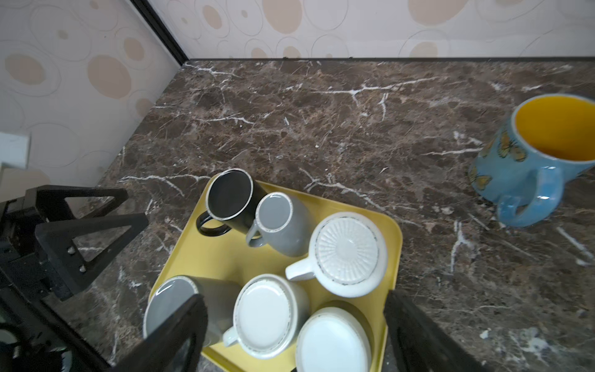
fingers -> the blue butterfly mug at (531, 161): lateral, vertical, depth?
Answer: right by 252 millimeters / up by 8 millimeters / forward by 144 millimeters
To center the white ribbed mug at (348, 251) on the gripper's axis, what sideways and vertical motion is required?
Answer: right by 62 millimeters / down by 87 millimeters
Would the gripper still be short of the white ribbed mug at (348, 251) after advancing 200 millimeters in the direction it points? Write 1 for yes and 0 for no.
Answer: 0
